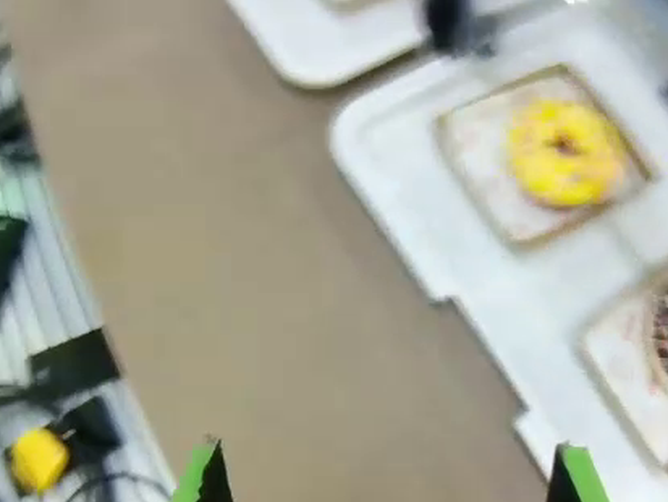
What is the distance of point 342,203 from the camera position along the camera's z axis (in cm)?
47.6

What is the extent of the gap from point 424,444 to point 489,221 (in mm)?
177

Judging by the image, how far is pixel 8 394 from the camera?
570 mm

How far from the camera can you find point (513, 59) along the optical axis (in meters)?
0.483

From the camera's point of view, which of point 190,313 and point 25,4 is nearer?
point 190,313

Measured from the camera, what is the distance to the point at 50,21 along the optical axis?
0.602m

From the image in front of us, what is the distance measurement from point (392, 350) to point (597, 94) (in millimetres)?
276

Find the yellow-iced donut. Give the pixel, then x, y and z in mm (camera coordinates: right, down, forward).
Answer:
(563, 154), at (179, -78, 433)

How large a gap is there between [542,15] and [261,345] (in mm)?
393

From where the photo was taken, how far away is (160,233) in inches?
19.09

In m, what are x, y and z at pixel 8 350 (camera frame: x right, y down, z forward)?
(-0.390, 0.112, 0.620)

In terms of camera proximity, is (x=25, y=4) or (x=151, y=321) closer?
(x=151, y=321)

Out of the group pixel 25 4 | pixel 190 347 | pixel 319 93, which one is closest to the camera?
pixel 190 347

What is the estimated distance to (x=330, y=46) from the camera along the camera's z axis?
0.521 m

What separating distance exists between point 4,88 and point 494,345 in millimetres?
753

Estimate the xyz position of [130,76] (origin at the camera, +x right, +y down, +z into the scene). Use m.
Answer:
(-0.205, -0.177, 0.551)

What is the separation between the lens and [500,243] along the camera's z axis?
442 mm

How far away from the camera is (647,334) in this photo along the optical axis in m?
0.392
